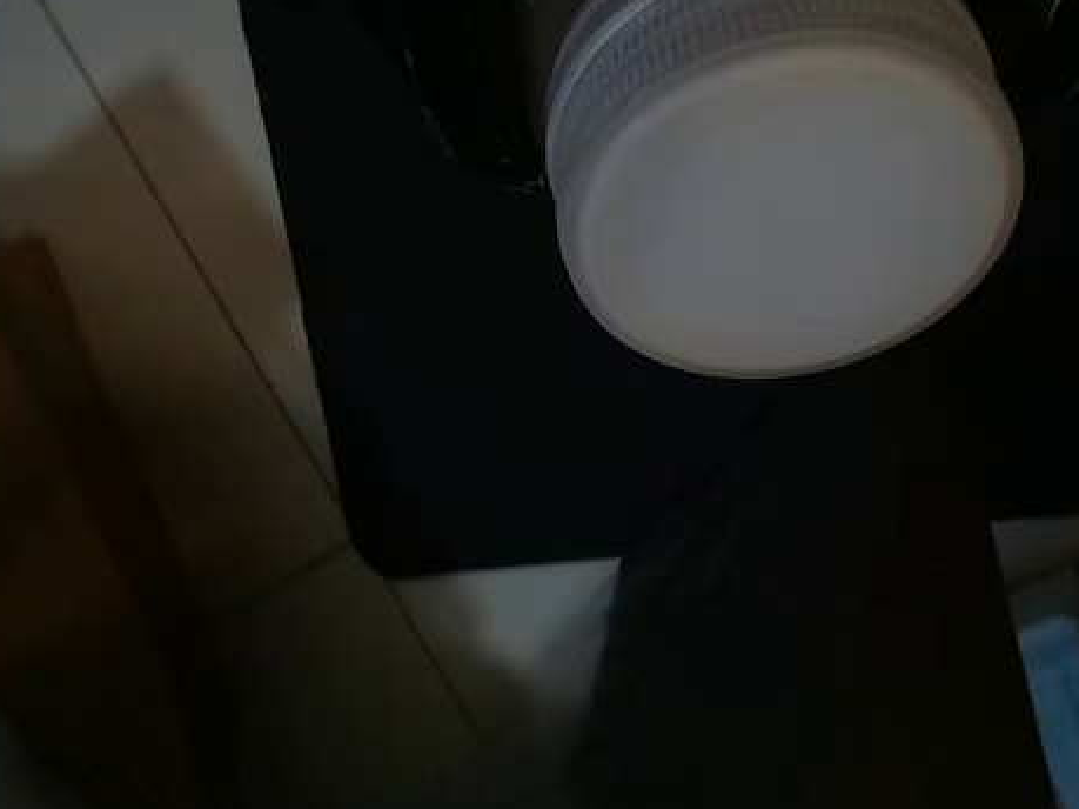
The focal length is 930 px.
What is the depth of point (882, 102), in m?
0.06
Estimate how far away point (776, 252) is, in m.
0.07
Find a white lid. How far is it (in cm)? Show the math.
Location: (783, 158)
Opposite edges: (561, 225), (988, 65)
Apparent size = √((988 − 561)² + (225 − 65)²) = 456 px
Physical size ≈ 3.2 cm
Depth = focal length × physical size ÷ apparent size = 930 × 3.2 ÷ 456 = 6.5 cm
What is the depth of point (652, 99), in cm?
6.2
